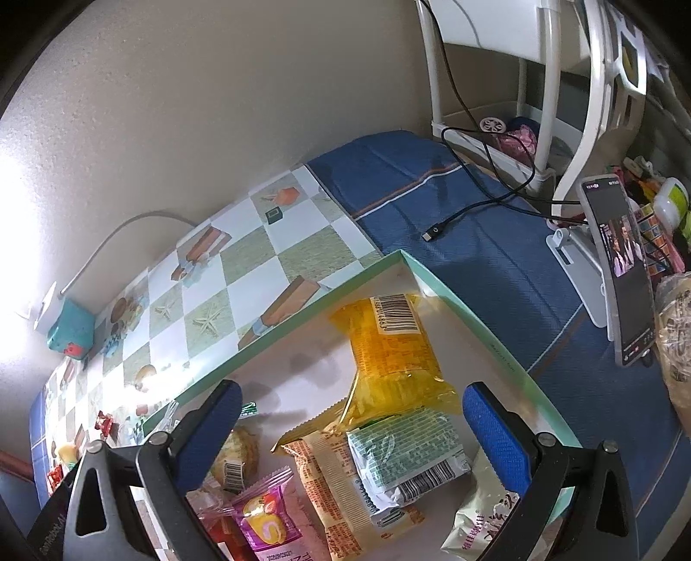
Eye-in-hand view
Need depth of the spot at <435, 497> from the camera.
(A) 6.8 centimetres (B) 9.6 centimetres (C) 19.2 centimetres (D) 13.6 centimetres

(D) 13.6 centimetres

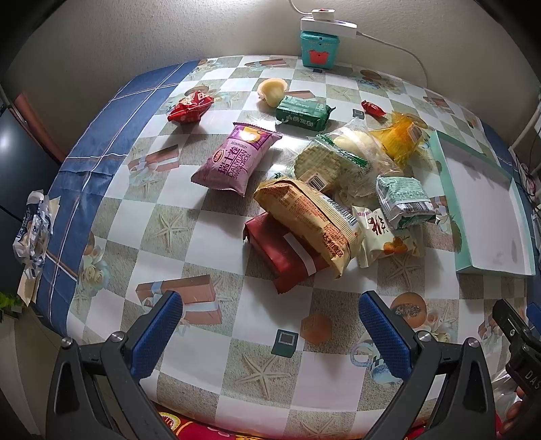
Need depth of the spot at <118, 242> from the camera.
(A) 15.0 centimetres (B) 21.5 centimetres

(B) 21.5 centimetres

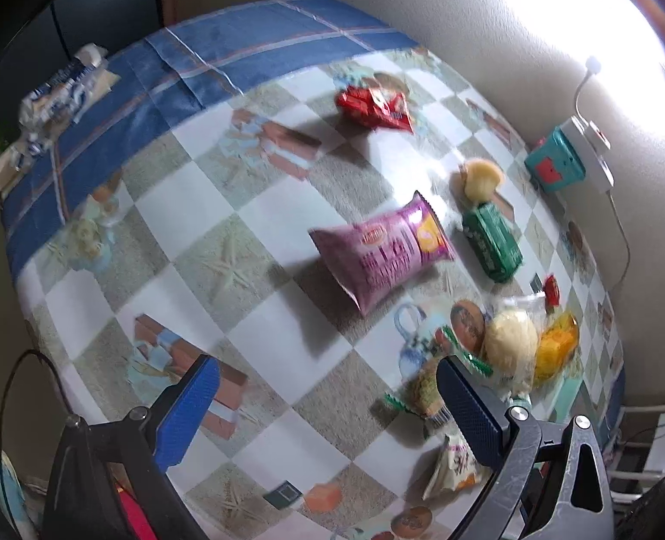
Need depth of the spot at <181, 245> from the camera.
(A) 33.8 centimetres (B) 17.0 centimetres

(B) 17.0 centimetres

